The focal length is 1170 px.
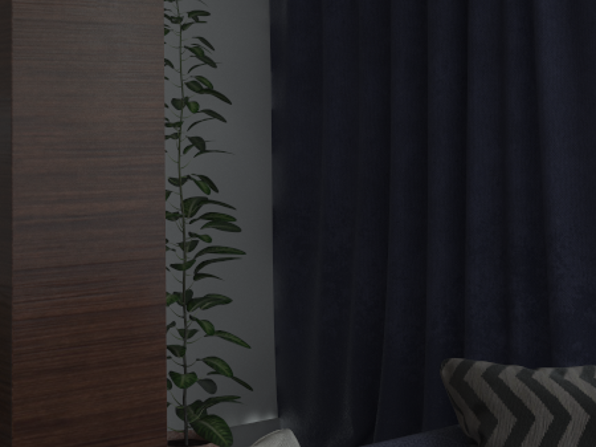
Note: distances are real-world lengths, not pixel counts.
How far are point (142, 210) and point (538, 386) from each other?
1.16 m

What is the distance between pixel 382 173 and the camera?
4.27 m

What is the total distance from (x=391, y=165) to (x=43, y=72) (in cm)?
155

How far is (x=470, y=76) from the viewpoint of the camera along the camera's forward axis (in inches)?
150

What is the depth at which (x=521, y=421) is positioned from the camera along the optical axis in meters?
2.54

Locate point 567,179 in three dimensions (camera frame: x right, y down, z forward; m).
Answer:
(0.82, -0.14, 3.61)

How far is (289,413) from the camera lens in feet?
15.6

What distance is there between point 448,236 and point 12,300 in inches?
63.7

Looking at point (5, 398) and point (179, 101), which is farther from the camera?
point (179, 101)

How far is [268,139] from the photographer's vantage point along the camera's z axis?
4.72 m

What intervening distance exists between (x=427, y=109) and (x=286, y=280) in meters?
0.99

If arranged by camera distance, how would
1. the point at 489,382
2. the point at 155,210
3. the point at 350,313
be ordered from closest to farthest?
1. the point at 489,382
2. the point at 155,210
3. the point at 350,313

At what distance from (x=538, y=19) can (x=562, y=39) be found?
9cm

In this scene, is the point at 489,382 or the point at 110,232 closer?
the point at 489,382

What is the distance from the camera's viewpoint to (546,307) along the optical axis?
379cm

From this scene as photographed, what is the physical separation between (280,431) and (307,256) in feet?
7.89

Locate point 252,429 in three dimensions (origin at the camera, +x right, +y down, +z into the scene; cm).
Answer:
(-18, 80, 474)

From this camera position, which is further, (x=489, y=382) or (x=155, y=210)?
(x=155, y=210)

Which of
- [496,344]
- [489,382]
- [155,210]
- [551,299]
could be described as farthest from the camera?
[496,344]

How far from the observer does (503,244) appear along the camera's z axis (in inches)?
151

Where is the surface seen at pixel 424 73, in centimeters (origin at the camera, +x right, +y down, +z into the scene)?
(44, -53, 410)

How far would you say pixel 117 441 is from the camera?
3.16 metres

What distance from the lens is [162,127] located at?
3.18 meters
